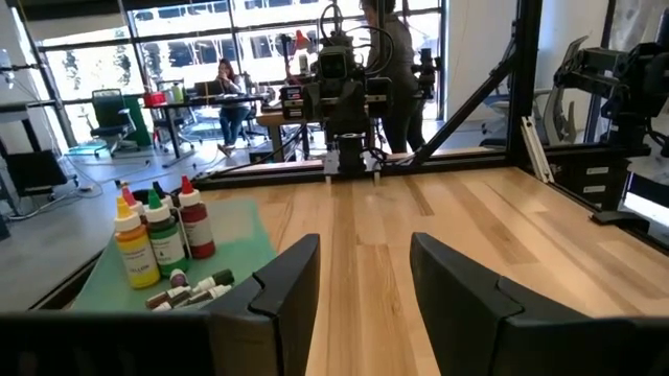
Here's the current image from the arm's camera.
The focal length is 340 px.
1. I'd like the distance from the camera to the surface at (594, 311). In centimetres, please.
Depth: 32.2 cm.
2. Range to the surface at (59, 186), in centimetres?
Approximately 345.6 cm.
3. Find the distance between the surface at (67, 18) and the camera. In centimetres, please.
Maybe 388.7 cm.
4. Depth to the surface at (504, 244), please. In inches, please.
Around 17.7 in.
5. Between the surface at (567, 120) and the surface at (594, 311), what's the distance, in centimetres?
roughly 226.4 cm
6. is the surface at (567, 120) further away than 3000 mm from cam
No.
